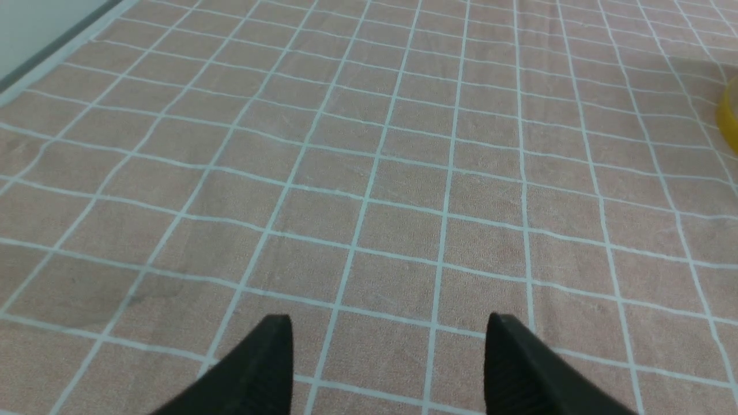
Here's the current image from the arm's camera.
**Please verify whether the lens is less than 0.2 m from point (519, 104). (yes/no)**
No.

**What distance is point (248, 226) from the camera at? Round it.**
0.28 m.

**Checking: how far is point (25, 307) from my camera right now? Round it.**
0.23 m.

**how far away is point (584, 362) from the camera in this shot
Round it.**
0.24 m.

